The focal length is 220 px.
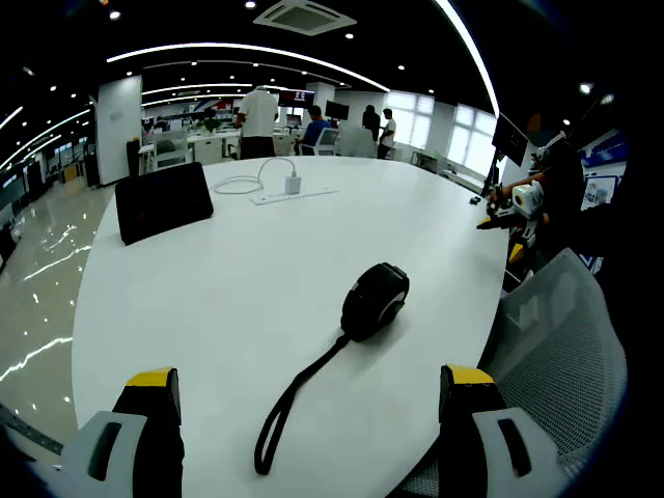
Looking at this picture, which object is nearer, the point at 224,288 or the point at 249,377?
the point at 249,377

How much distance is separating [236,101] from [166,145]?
4476mm

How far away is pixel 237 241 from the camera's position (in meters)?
0.398

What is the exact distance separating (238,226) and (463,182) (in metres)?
3.975

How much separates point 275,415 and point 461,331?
285mm

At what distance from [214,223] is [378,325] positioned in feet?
1.297

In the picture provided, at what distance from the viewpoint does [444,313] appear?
1.016 feet

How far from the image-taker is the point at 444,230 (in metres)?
0.592

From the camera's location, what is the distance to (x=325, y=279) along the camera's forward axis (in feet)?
1.127

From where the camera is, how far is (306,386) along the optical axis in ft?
0.668

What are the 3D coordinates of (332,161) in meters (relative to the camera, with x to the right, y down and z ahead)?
(0.062, -0.590, 1.194)

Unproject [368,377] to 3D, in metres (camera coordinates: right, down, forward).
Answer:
(0.052, 0.128, 0.219)

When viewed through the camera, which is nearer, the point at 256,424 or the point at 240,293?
the point at 256,424

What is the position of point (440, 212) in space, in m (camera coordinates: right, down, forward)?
(0.448, -0.190, 0.734)

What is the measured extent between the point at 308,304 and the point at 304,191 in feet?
1.527

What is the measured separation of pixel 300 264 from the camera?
1.208 ft

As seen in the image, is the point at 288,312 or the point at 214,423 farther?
the point at 288,312

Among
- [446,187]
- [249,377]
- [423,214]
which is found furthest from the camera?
[446,187]

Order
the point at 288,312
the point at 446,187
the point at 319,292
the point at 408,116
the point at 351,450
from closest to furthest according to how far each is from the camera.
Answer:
the point at 351,450
the point at 288,312
the point at 319,292
the point at 446,187
the point at 408,116

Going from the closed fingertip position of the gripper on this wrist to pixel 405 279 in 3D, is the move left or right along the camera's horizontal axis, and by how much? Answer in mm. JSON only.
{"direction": "right", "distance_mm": 90}

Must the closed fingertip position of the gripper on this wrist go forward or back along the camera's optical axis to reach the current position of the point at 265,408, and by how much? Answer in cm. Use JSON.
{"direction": "forward", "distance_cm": 6.1}

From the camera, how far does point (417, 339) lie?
0.266 meters

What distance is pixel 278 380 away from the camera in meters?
0.205

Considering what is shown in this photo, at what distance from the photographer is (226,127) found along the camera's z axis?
3396 millimetres

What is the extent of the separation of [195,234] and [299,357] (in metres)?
0.332

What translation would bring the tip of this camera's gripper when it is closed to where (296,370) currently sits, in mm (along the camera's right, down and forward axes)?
(-31, 58, 102)

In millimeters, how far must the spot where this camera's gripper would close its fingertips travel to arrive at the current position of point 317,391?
113
